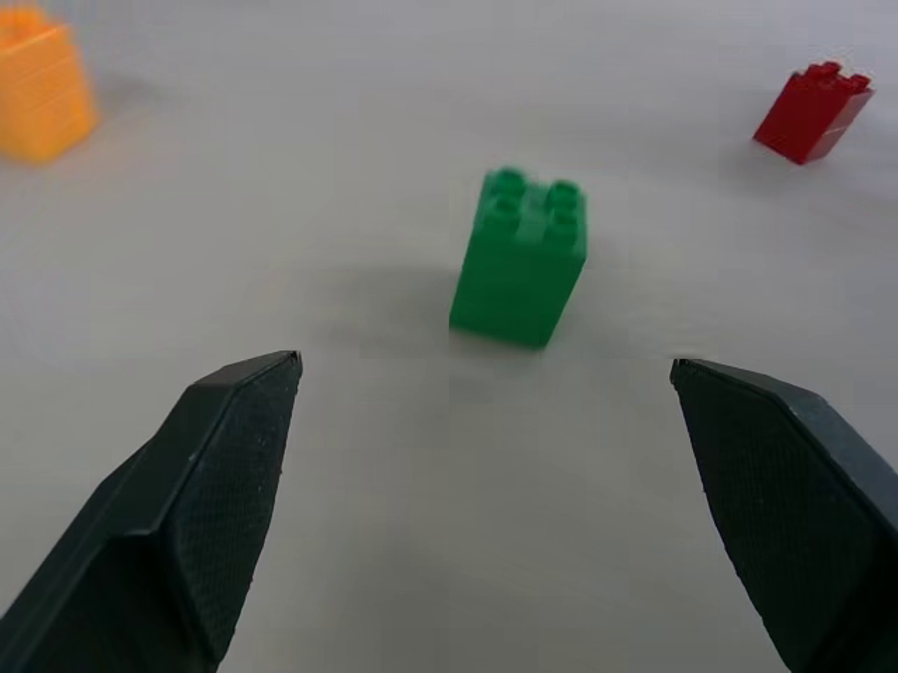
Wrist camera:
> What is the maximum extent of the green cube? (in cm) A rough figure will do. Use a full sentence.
The length of the green cube is about 5 centimeters.
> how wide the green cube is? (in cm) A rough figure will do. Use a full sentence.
The green cube measures 3 centimeters across.
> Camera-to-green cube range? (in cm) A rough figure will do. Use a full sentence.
The green cube is at a depth of 14 centimeters.
